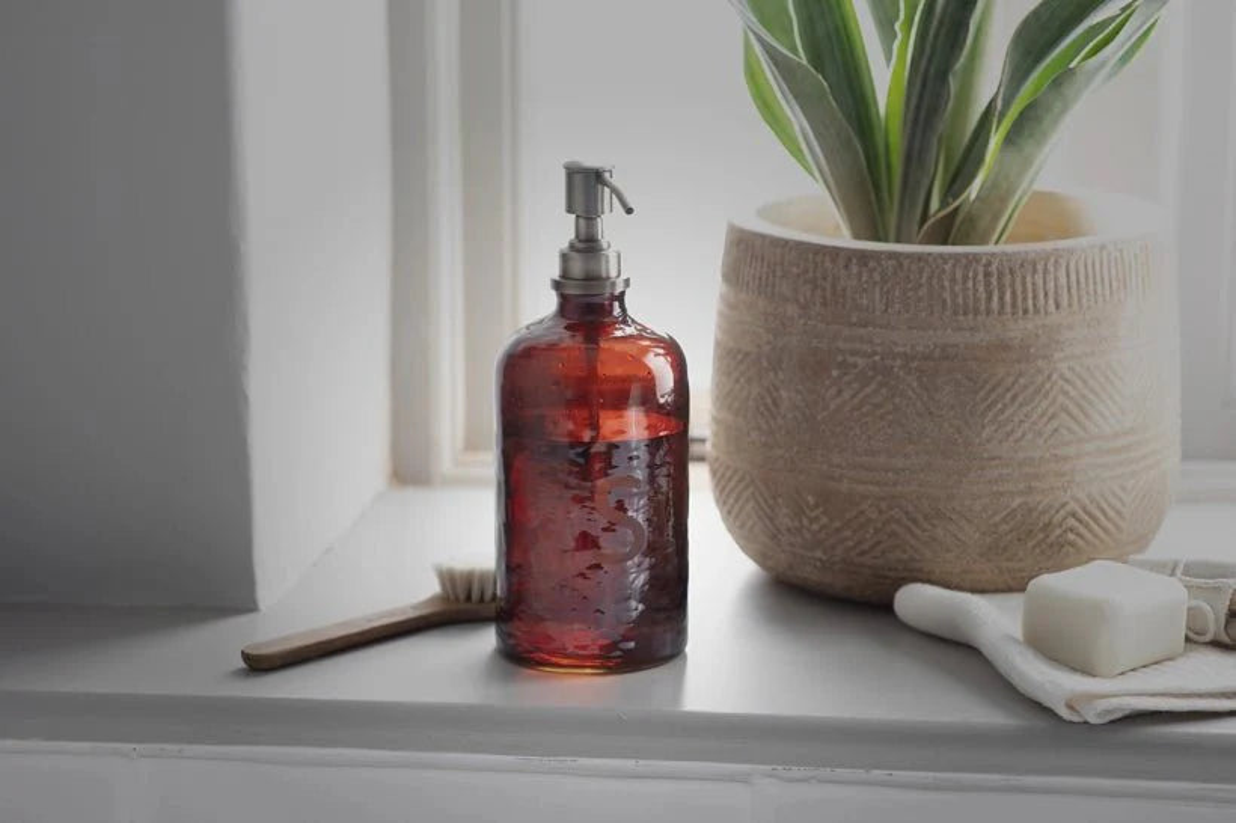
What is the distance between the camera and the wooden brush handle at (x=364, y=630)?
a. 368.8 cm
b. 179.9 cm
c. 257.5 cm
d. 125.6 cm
d. 125.6 cm
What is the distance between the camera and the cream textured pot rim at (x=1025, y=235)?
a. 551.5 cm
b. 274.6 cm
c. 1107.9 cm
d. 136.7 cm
d. 136.7 cm
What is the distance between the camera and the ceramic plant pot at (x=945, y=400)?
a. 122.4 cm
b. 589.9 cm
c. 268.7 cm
a. 122.4 cm
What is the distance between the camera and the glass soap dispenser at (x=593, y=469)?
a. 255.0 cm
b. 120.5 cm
b. 120.5 cm
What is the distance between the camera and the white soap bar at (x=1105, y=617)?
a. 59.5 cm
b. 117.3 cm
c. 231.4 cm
b. 117.3 cm
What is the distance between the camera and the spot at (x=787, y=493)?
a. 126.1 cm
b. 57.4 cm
a. 126.1 cm
